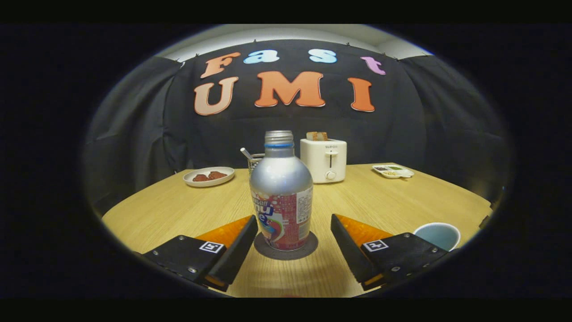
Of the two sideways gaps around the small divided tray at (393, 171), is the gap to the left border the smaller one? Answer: no
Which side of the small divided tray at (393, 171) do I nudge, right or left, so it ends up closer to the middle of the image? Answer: right
